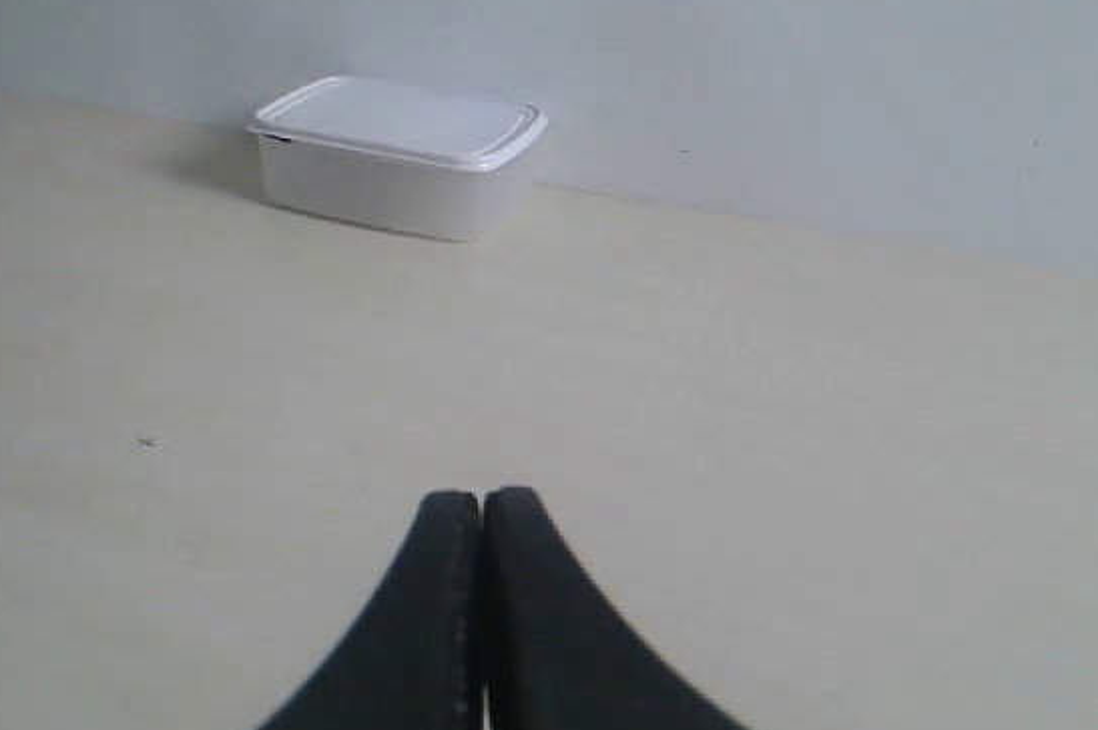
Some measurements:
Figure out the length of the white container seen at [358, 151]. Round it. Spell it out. nineteen centimetres
